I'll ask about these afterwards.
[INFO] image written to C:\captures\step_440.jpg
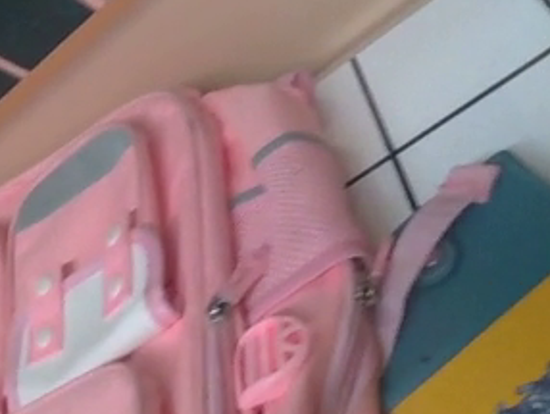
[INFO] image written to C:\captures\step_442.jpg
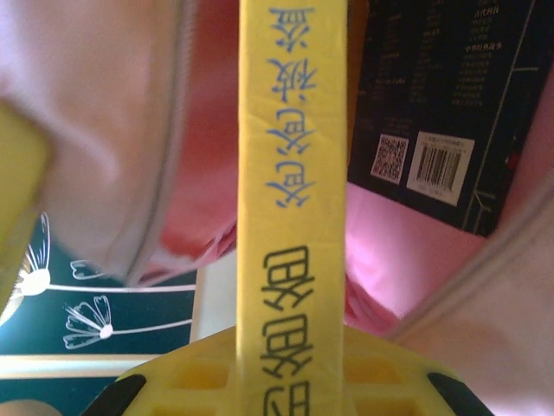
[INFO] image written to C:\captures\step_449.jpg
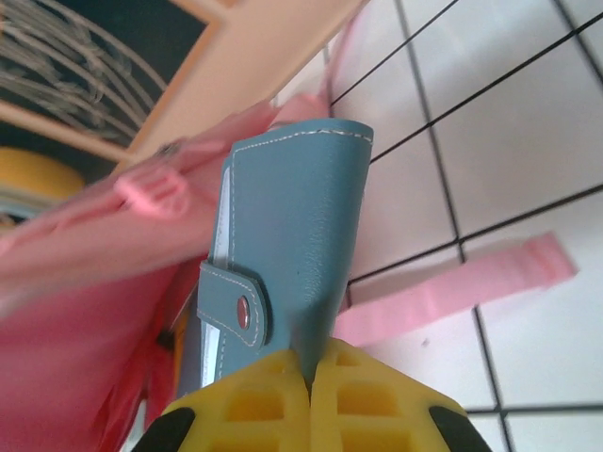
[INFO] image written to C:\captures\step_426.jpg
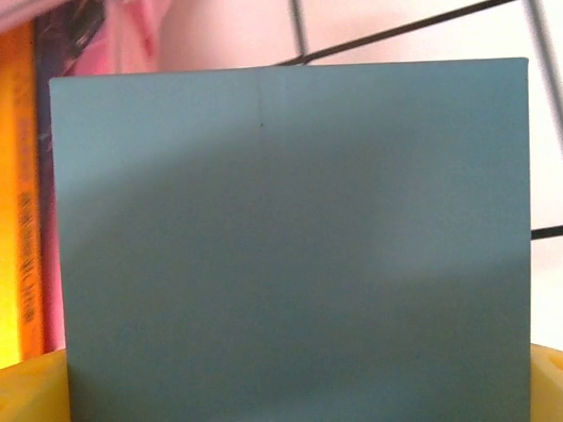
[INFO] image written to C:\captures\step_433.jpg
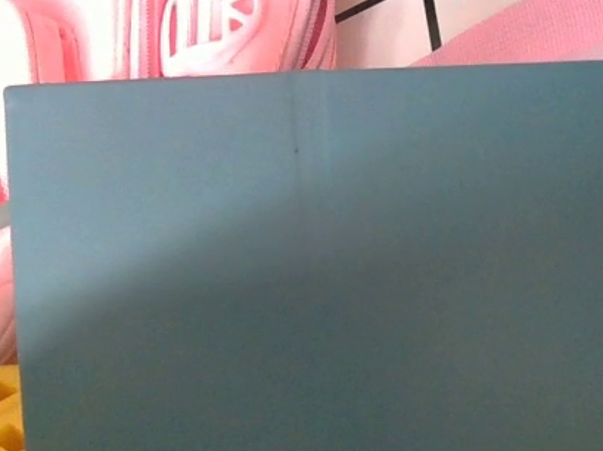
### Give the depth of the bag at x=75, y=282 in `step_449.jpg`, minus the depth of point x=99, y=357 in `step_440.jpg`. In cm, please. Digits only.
-16.9

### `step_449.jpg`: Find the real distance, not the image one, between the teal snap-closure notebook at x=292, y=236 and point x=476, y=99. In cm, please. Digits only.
23.1

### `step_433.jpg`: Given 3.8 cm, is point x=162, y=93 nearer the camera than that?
no

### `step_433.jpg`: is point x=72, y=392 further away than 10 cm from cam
no

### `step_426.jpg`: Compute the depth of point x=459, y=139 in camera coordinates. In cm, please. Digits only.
7.2

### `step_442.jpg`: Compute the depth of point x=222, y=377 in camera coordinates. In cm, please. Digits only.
7.0

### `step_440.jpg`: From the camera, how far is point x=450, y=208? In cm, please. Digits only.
32.3

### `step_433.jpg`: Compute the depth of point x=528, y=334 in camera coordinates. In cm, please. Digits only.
7.0

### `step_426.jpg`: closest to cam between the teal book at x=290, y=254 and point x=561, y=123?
teal book at x=290, y=254

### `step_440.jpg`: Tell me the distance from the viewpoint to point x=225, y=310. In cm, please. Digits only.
32.7

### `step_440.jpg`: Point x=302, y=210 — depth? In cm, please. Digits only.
33.9

